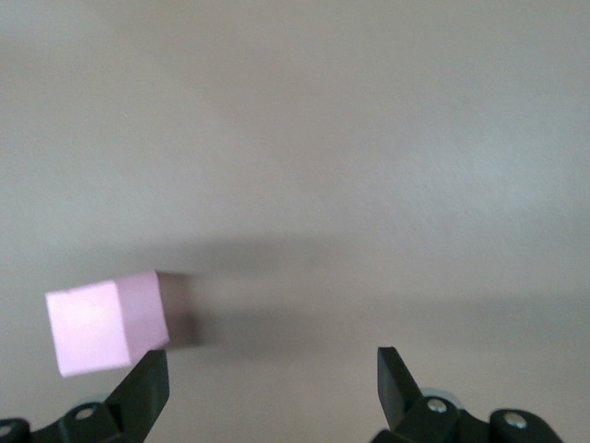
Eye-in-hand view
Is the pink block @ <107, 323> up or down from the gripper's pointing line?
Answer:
Down
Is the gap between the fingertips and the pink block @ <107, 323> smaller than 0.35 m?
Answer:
Yes
